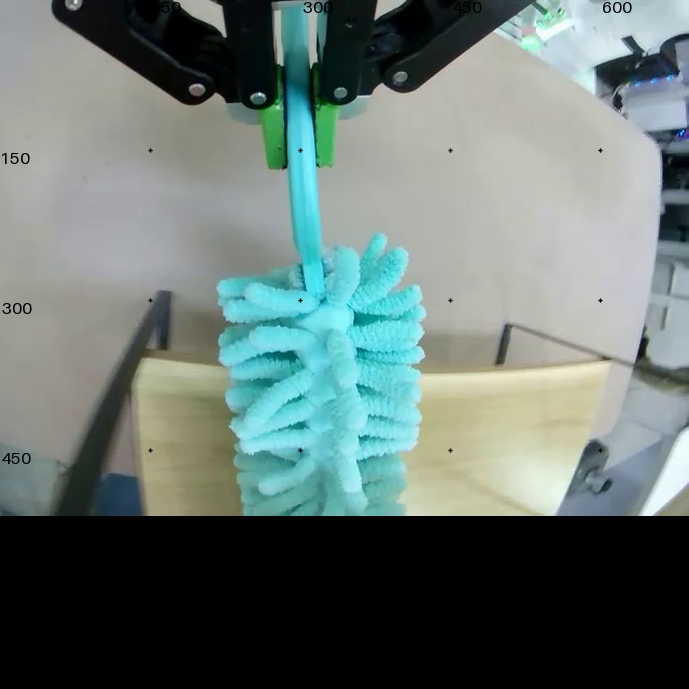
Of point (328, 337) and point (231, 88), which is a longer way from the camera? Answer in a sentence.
Point (328, 337) lies farther out.
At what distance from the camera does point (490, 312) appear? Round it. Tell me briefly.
Somewhere near 44cm.
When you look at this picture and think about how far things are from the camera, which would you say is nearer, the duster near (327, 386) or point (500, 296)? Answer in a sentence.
That would be the duster near (327, 386).
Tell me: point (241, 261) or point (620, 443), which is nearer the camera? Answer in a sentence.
Point (241, 261) sits closer.
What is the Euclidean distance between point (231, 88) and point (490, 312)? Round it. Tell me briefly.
About 40cm, straight-line.
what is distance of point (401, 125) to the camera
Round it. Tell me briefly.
Depth: 38cm.
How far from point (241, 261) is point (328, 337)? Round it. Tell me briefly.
roughly 21cm
